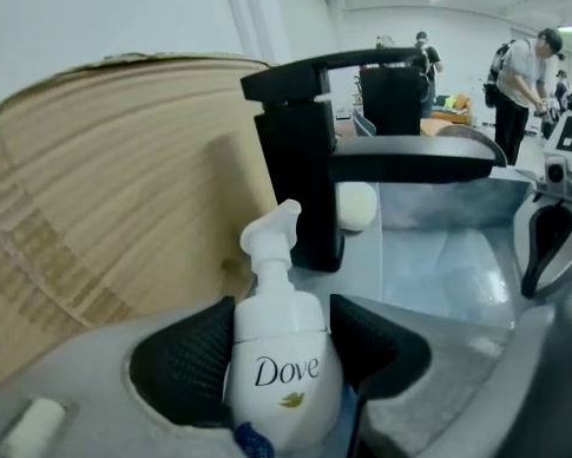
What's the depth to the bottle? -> 0.066 meters.
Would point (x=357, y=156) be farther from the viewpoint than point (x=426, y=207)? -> No.
